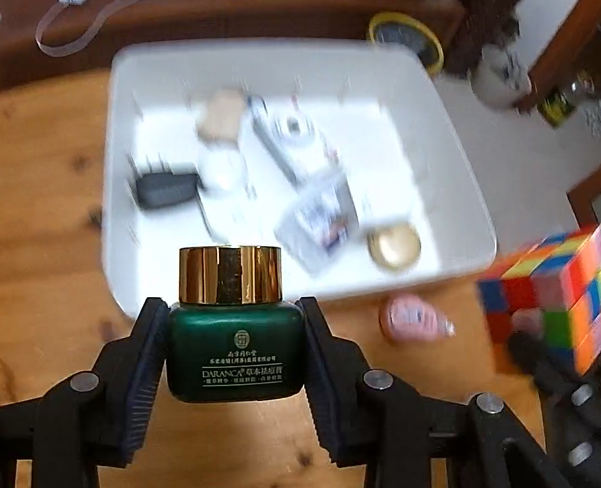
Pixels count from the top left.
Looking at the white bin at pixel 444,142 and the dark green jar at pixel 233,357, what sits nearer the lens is the dark green jar.
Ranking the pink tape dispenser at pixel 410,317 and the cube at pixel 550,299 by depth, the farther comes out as the pink tape dispenser.
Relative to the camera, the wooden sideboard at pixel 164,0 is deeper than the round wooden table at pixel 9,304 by 551 millimeters.
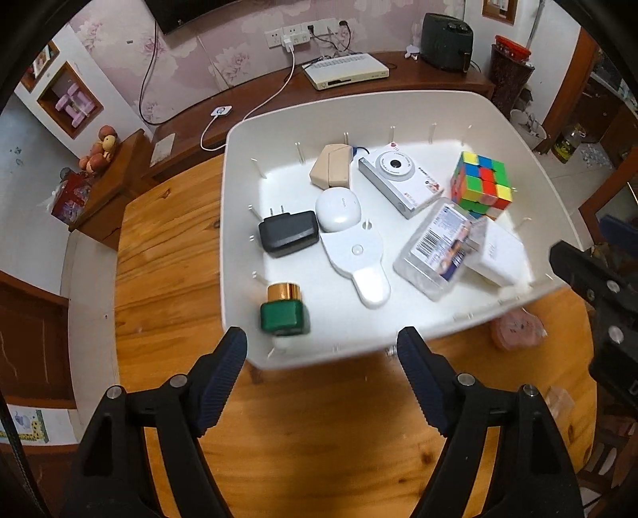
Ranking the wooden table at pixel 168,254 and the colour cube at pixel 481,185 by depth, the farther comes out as the wooden table.
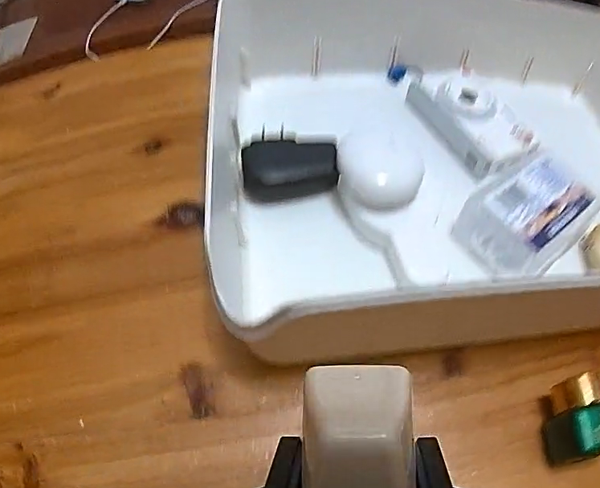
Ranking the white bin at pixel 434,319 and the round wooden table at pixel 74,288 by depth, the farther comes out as the round wooden table.
